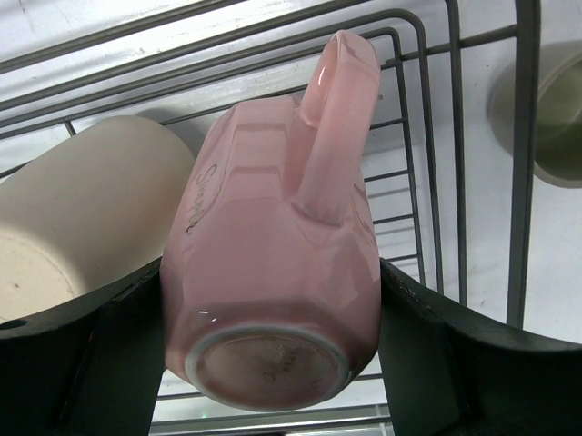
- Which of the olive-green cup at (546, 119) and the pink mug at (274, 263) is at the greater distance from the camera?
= olive-green cup
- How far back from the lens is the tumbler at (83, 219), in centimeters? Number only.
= 13.0
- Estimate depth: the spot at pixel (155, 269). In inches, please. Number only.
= 4.8
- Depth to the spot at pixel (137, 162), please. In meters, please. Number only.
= 0.168
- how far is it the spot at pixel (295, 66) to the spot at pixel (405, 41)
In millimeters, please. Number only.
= 63
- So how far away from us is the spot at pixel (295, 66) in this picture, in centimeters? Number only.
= 20.6
